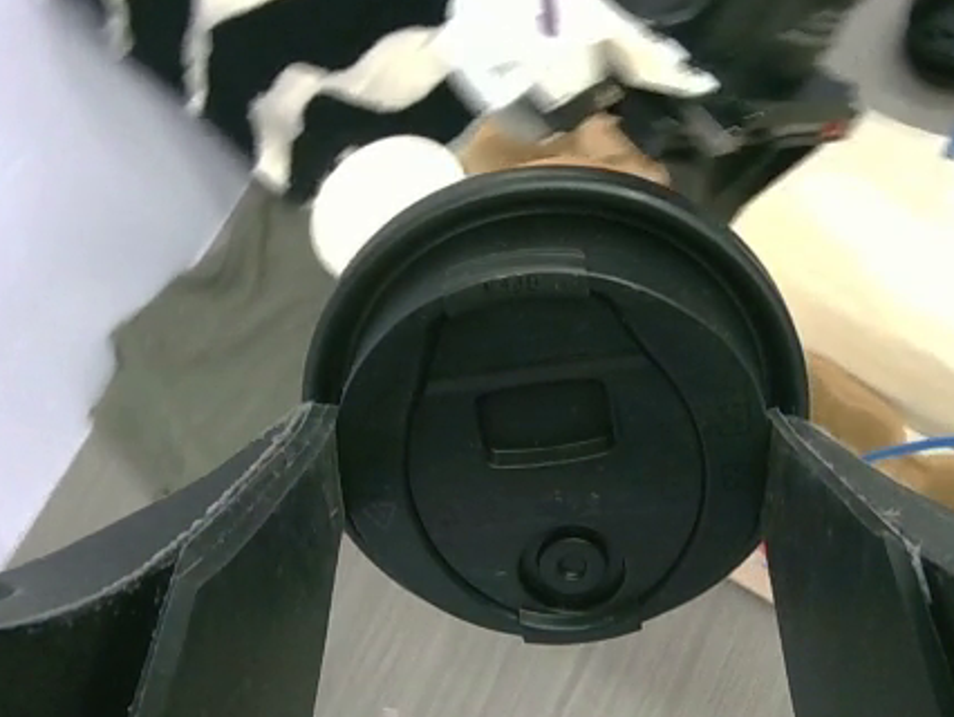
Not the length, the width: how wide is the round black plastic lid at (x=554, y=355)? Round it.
Somewhere near 7 centimetres.
